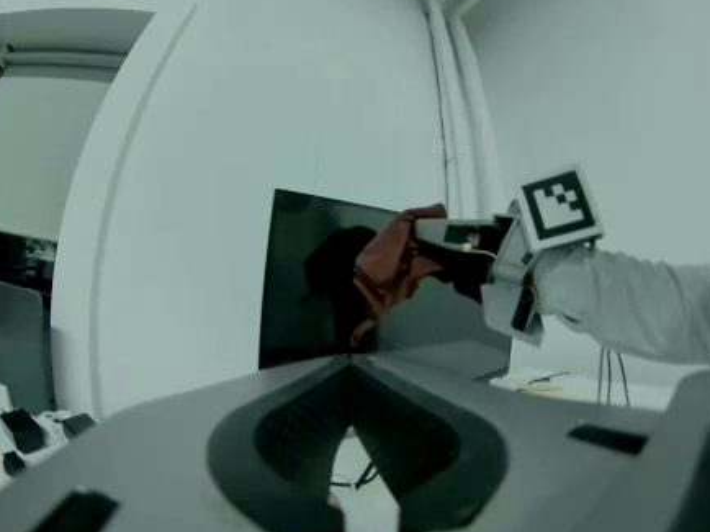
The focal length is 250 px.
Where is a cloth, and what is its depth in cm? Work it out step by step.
Position in the image: (391, 269)
Opposite edges: (370, 244), (413, 293)
Apparent size = √((413 − 370)² + (293 − 244)²) = 65 px
Physical size ≈ 8.2 cm
Depth = focal length × physical size ÷ apparent size = 250 × 8.2 ÷ 65 = 31.5 cm
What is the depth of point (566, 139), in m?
0.80
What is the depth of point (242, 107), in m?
0.57
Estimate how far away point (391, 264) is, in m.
0.29
